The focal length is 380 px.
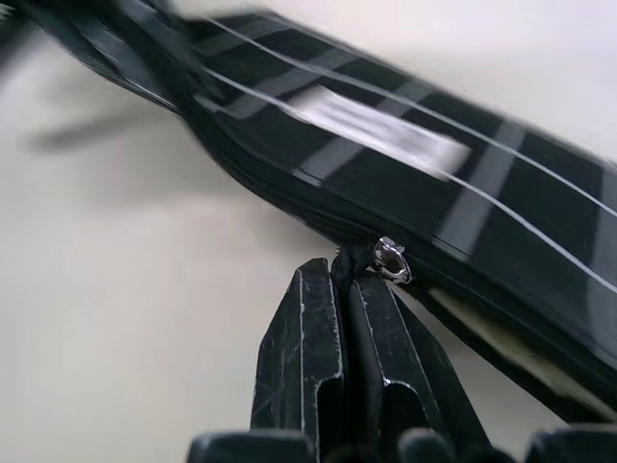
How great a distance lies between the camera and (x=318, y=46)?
0.166 meters

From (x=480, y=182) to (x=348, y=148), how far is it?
0.040 meters

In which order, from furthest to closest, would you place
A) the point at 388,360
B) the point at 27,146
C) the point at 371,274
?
the point at 27,146
the point at 371,274
the point at 388,360

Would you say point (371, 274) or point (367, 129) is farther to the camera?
point (367, 129)

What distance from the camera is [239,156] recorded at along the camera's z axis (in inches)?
4.18

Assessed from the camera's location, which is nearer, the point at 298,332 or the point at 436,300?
the point at 298,332

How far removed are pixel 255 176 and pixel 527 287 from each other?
0.072m

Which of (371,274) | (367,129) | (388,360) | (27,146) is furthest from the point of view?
(27,146)

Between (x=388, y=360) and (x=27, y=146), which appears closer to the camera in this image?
(x=388, y=360)

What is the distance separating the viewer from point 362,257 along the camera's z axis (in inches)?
3.55

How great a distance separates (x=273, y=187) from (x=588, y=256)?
0.279 feet

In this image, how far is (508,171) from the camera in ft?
0.392

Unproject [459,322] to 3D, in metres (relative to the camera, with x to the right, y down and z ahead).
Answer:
(0.037, 0.022, 0.090)

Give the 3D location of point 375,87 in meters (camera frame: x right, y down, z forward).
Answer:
(0.028, -0.056, 0.147)

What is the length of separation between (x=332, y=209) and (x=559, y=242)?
6.1 cm

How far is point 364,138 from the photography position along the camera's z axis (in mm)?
121

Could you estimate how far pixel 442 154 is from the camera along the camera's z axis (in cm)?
12.0

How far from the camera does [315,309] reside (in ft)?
0.228

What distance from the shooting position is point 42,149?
0.568 ft

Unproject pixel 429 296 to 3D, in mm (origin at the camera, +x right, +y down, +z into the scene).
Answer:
(30, 16, 92)

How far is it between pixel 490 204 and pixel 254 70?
93mm

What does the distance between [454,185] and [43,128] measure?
0.183 meters

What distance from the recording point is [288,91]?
0.134 metres
